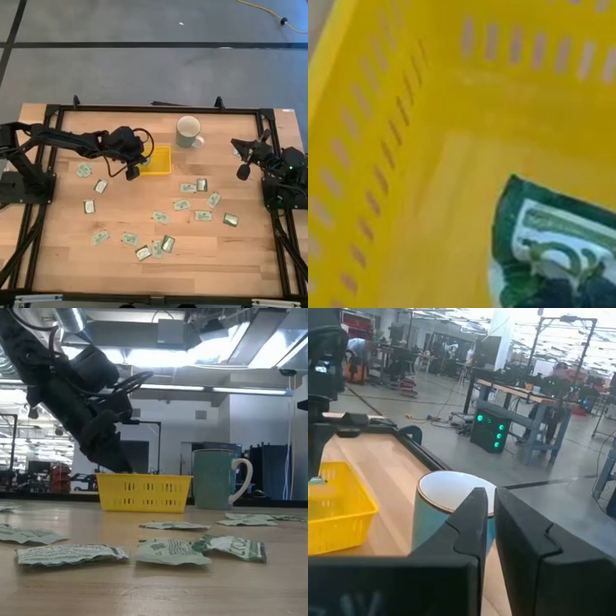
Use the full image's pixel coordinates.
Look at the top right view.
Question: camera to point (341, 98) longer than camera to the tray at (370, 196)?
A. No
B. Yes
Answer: A. No

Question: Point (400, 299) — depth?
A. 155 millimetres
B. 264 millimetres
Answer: A. 155 millimetres

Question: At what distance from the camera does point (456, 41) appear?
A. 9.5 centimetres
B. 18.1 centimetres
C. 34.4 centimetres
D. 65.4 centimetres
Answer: B. 18.1 centimetres

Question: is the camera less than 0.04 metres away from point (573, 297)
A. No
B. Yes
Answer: A. No

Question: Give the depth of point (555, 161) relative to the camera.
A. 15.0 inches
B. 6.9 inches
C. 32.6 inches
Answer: B. 6.9 inches

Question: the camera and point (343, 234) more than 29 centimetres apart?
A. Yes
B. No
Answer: B. No

